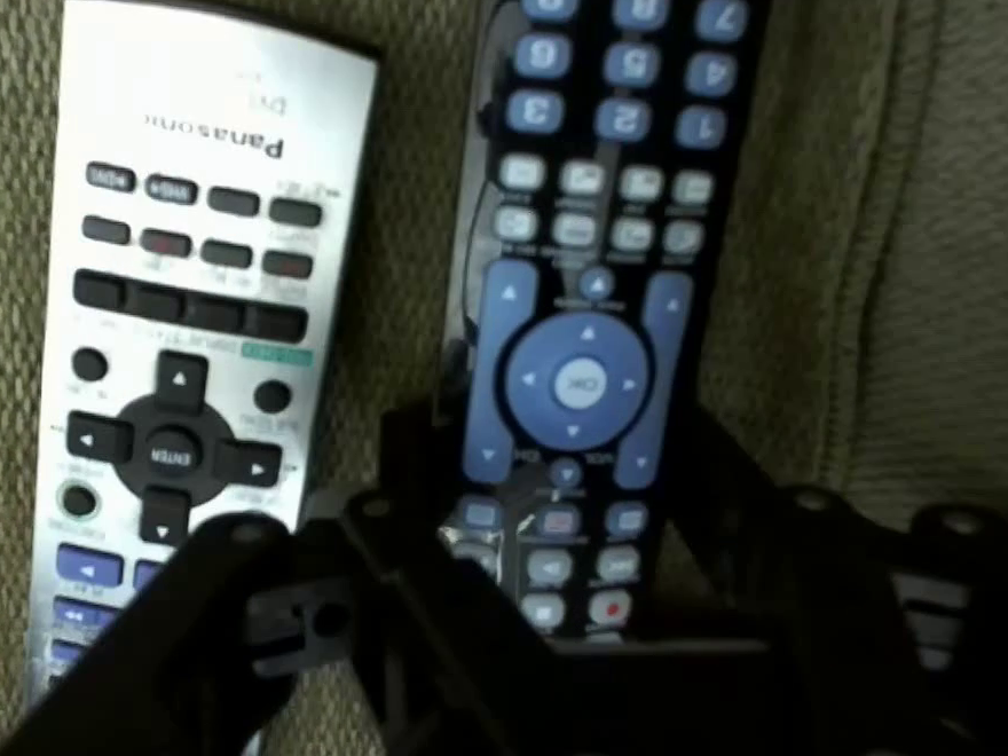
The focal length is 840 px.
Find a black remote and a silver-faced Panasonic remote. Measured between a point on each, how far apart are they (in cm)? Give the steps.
Black remote: at (580, 391), depth ≈ 14.3 cm
Silver-faced Panasonic remote: at (195, 275), depth ≈ 14.8 cm
Difference across the image ≈ 7.0 cm
Depth difference = 14.8 − 14.3 = 0.5 cm
Distance = √(difference across the image² + depth difference²) = √(7.0² + 0.5²) = 7.0 cm
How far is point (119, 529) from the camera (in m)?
0.162
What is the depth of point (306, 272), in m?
0.149
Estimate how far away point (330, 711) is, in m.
0.194
